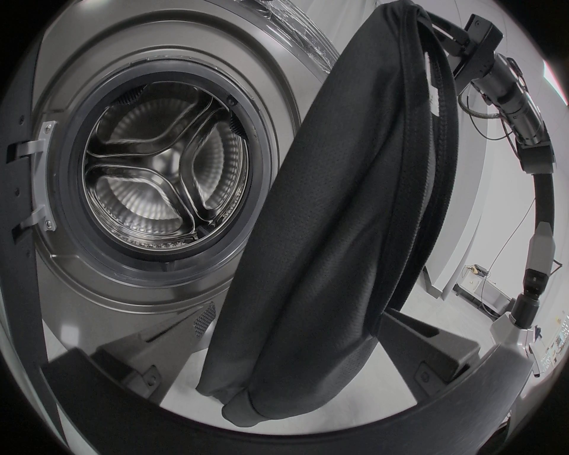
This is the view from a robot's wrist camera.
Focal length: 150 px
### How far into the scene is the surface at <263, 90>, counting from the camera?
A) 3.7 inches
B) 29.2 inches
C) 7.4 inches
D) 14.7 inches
C

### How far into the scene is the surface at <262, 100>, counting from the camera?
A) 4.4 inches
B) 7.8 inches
B

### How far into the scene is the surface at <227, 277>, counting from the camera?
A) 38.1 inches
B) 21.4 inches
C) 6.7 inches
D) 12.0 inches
D

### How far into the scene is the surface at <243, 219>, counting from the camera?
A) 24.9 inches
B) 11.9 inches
B

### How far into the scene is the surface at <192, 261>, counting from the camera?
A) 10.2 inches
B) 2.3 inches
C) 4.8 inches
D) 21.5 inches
A

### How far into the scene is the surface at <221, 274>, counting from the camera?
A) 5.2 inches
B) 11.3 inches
B

